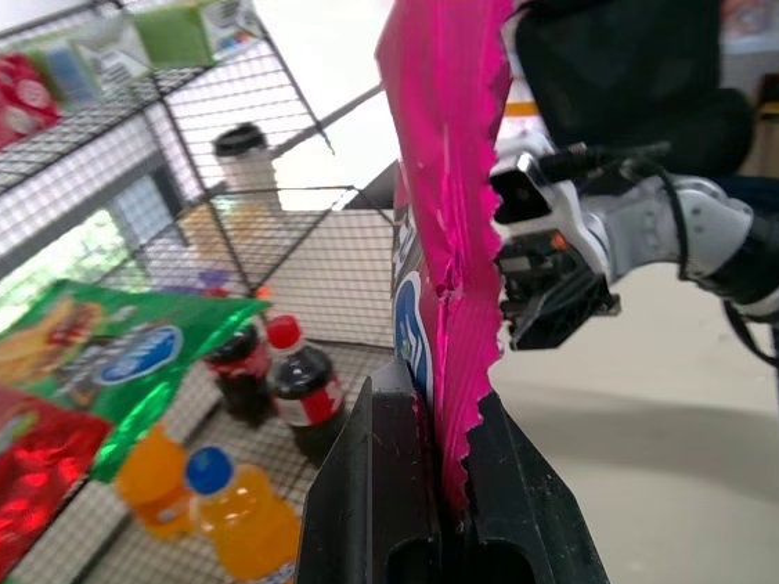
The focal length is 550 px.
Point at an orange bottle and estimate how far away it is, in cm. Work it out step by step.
Position in the image: (251, 526)
Edge pixels: (216, 548), (281, 499)
Apparent span = sqrt((281 - 216)^2 + (548 - 499)^2) = 81 px
True span ≈ 5.2 cm
Distance = focal length * true span / apparent span = 550 * 5.2 / 81 = 35.3 cm
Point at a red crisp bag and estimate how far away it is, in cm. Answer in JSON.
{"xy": [4, 453], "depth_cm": 26.2}
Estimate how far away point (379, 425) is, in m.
0.07
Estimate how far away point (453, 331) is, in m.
0.06
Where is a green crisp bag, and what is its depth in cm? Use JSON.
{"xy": [110, 353], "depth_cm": 32.8}
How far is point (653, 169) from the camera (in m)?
0.33
